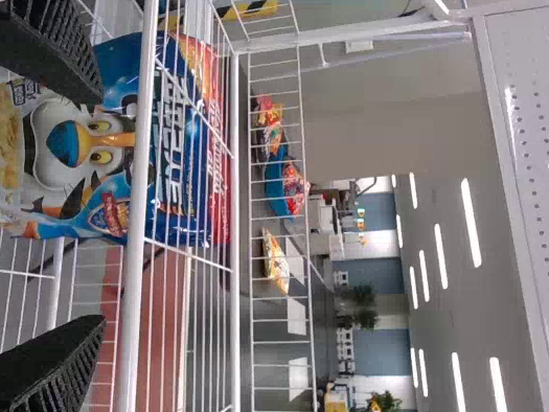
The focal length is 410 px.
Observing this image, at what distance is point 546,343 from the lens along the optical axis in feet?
1.471

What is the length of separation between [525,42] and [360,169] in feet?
5.668

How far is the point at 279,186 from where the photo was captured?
1610 millimetres

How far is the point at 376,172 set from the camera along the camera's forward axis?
228.5 centimetres

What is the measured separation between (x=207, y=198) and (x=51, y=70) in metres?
0.401

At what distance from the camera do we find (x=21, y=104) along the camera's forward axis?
1.538 feet

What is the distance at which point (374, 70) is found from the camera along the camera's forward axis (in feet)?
5.812

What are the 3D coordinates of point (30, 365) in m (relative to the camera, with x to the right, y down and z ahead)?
(-0.072, 0.047, 0.119)

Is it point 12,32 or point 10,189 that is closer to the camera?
point 12,32

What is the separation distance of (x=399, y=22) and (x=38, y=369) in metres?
0.612

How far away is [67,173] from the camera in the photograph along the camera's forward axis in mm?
463

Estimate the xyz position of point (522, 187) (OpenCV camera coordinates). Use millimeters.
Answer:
(298, -22, 496)

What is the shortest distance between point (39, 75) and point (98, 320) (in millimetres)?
90

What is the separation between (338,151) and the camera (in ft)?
6.851

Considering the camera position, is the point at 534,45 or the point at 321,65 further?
the point at 321,65

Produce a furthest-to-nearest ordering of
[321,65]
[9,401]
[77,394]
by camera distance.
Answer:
[321,65]
[77,394]
[9,401]

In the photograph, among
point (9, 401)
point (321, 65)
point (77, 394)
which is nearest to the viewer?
point (9, 401)

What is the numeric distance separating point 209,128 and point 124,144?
10.3 cm

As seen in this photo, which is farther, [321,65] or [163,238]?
[321,65]

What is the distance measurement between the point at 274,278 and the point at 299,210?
40.9 cm

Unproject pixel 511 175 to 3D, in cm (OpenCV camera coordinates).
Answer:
(28.8, -3.8, 50.1)

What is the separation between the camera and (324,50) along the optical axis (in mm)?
1846

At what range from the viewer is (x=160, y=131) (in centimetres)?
48.7
